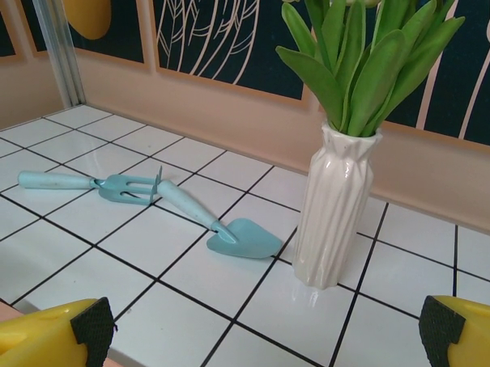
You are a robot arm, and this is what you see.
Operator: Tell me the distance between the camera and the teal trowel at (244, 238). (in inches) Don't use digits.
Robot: sixteen inches
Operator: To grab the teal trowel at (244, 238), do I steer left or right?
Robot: left
